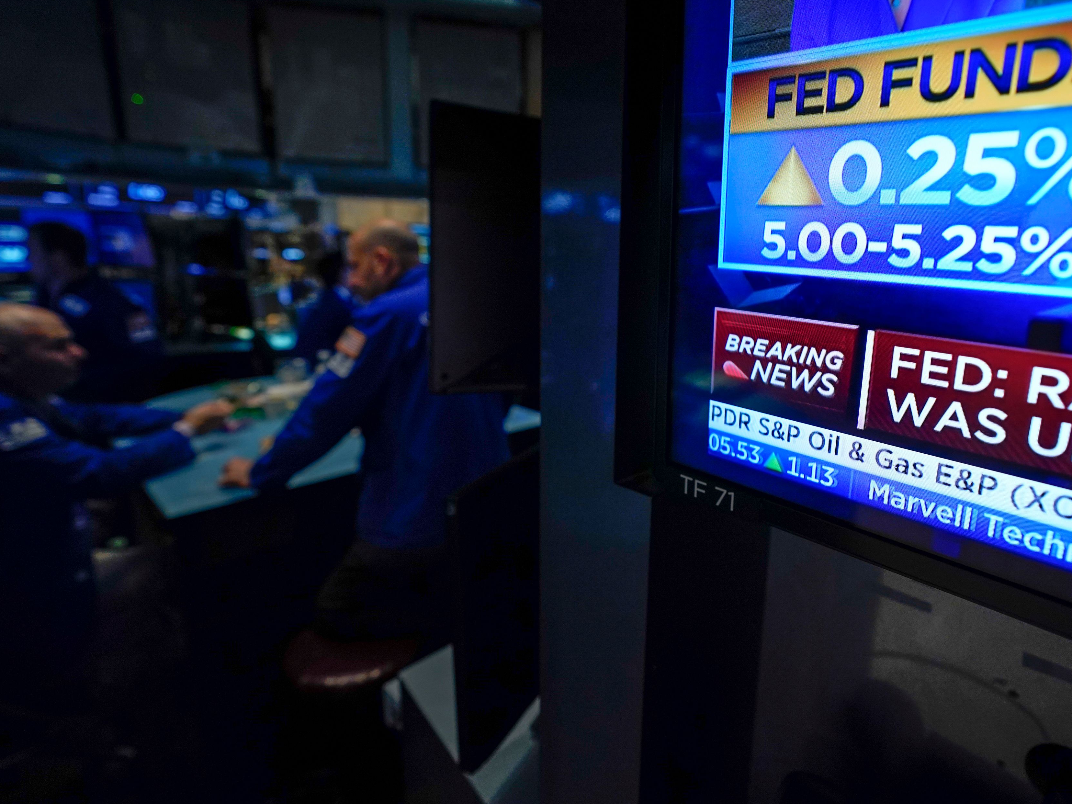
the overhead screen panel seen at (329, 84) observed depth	3.5 meters
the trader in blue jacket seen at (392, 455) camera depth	1.7 meters
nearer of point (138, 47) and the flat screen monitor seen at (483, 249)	The flat screen monitor seen at (483, 249)
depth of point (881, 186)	0.6 meters
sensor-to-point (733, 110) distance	0.7 meters
